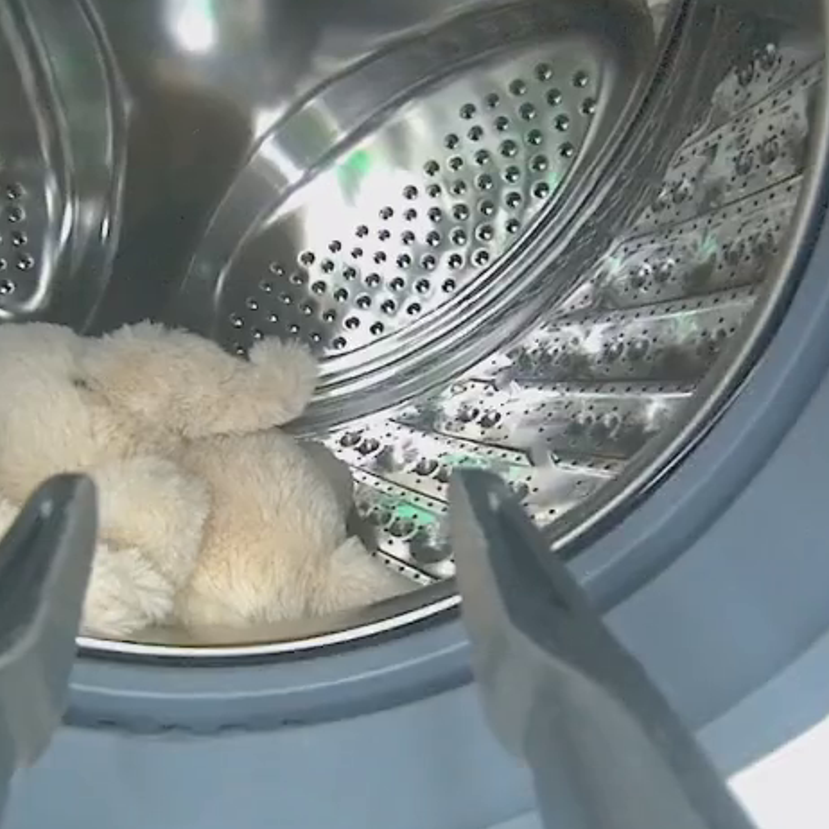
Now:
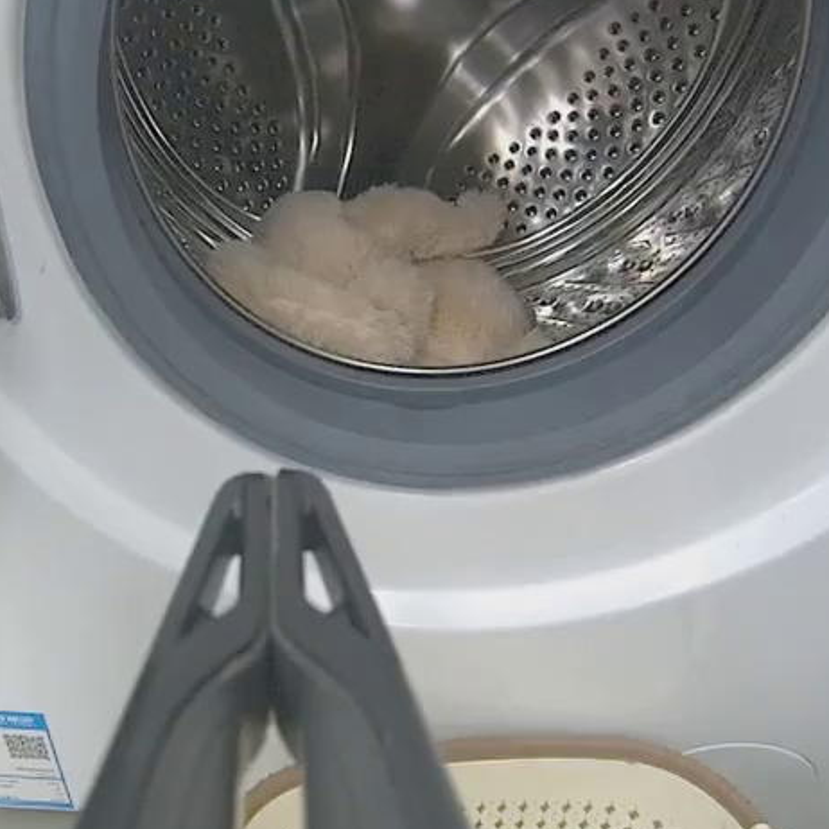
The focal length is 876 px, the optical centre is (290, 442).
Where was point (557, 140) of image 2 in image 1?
[388, 242]
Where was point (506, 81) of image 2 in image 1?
[329, 163]
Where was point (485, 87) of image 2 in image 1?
[301, 168]
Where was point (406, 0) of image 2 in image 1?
[198, 45]
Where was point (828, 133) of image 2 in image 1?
out of view
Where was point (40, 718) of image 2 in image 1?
out of view
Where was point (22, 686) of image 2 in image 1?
out of view
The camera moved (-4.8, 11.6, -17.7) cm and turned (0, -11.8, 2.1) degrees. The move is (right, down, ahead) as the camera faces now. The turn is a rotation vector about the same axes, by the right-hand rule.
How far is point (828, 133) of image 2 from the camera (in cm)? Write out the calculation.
In image 1: out of view, so can't triangulate
Estimated depth ≈ 33.8 cm
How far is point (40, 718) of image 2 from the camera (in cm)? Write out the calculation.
In image 1: out of view, so can't triangulate
Estimated depth ≈ 53.8 cm
